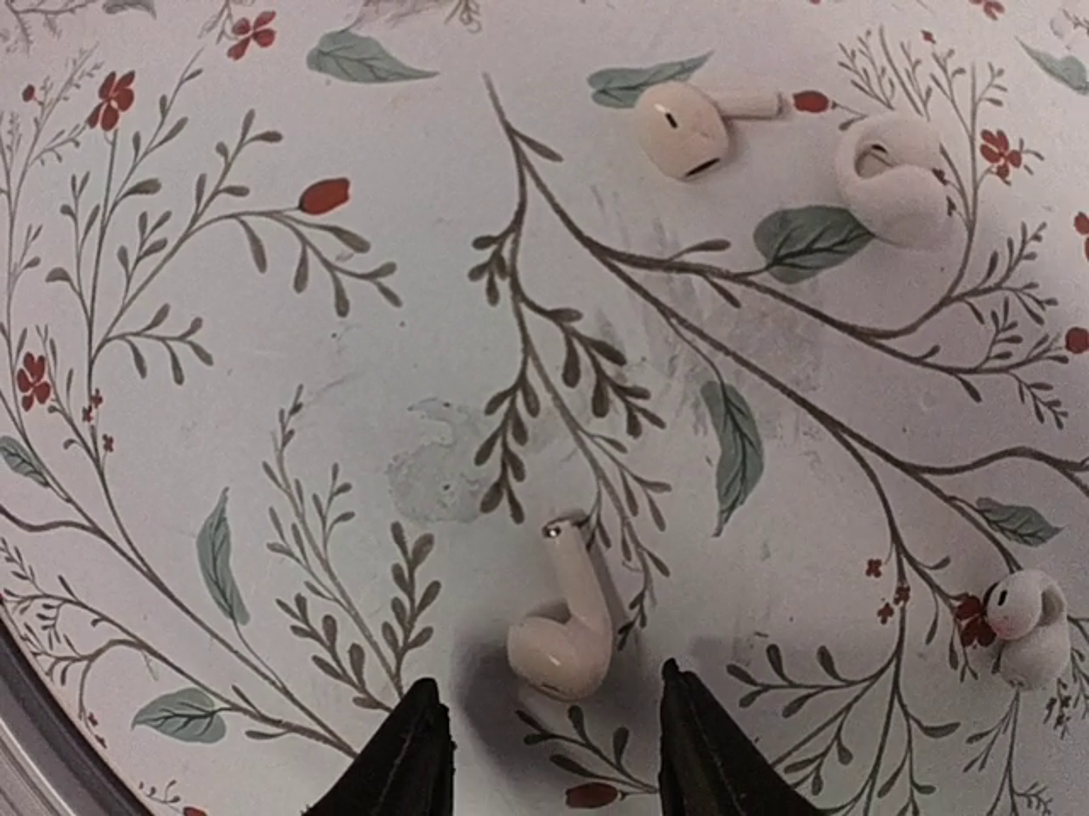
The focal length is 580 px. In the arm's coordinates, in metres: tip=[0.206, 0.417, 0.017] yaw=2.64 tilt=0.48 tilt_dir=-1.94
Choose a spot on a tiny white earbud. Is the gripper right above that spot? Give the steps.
Tiny white earbud: at (562, 658)
Where the gripper would land: (556, 691)
Offset right in the image ≈ 0.001 m
Offset up in the image ≈ 0.007 m
Image right, in the arm's axes = (cos(yaw), sin(yaw)) = (cos(2.64), sin(2.64)) = (-0.877, 0.481)
Image up, in the arm's axes = (-sin(yaw), cos(yaw)) = (-0.481, -0.877)
Move = offset right × image right + offset up × image up = 0.001 × (-0.877, 0.481) + 0.007 × (-0.481, -0.877) = (-0.004, -0.006) m
Goal = tip + move = (0.206, 0.417) + (-0.004, -0.006) = (0.202, 0.411) m
Length of the move = √((-0.004)² + (-0.006)²) = 0.007 m
Lined up (within 0.02 m)? 0.007 < 0.02, so yes
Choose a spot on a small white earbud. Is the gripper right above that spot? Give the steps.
Small white earbud: at (683, 135)
Where the gripper would land: (556, 691)
Offset right in the image ≈ 0.025 m
Offset up in the image ≈ 0.097 m
Image right, in the arm's axes = (cos(yaw), sin(yaw)) = (cos(2.64), sin(2.64)) = (-0.877, 0.481)
Image up, in the arm's axes = (-sin(yaw), cos(yaw)) = (-0.481, -0.877)
Move = offset right × image right + offset up × image up = 0.025 × (-0.877, 0.481) + 0.097 × (-0.481, -0.877) = (-0.069, -0.073) m
Goal = tip + move = (0.206, 0.417) + (-0.069, -0.073) = (0.137, 0.344) m
Length of the move = √((-0.069)² + (-0.073)²) = 0.100 m
Lined up (within 0.02 m)? 0.100 ≥ 0.02, so no
